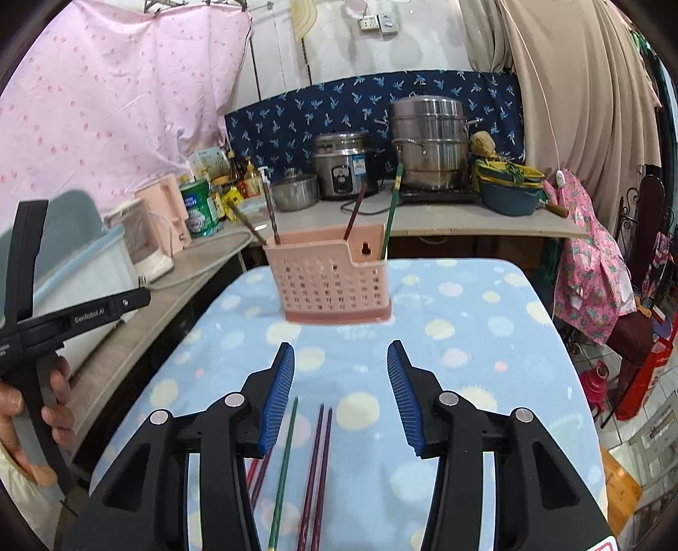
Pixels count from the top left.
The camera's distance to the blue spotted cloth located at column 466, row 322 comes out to 37.8cm.
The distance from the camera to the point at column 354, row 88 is 91.5cm.
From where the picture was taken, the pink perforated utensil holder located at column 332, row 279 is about 39.2cm away.
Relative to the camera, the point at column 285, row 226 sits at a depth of 80.9cm.
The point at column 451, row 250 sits 77.2cm from the camera.
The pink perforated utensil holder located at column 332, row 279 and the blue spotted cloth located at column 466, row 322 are 22.1cm apart.
